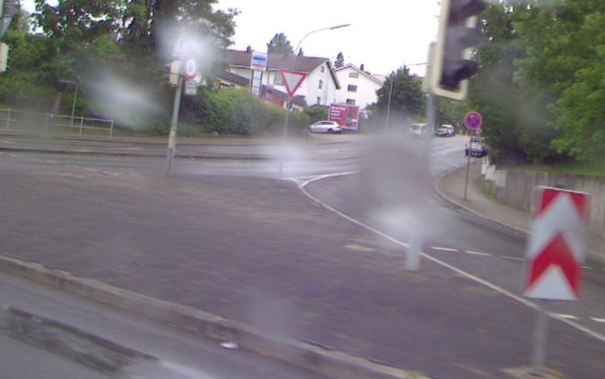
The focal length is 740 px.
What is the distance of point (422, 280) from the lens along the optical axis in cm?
853

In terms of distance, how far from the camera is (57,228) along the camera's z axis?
360 inches

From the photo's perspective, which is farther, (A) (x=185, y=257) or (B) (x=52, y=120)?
(B) (x=52, y=120)

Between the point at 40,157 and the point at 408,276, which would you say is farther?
the point at 40,157

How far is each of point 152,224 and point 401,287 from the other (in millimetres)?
4076

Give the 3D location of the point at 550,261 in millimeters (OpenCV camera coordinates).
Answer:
(1711, 478, 5100)

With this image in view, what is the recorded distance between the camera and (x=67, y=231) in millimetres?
8976

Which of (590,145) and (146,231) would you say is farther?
(590,145)

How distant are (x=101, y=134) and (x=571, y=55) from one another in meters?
28.2

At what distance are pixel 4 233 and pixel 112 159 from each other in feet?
57.1

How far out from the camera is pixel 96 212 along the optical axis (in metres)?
10.9

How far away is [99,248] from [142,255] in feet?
1.52

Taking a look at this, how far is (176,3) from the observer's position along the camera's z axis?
47.6m

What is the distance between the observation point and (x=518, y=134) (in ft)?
139

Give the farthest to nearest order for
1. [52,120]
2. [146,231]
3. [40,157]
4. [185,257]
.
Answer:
[52,120], [40,157], [146,231], [185,257]

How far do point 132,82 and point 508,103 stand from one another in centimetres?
2475

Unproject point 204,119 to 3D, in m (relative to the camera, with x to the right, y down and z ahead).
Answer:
(-7.03, -4.87, 53.04)

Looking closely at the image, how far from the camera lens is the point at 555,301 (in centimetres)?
515

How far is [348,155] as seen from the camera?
50.6 metres

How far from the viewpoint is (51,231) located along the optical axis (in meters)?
8.84

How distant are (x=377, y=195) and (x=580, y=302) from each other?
19165mm

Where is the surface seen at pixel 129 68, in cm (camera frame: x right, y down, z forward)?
(-983, -662, 4188)

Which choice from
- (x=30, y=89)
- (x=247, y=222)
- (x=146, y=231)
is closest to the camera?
(x=146, y=231)
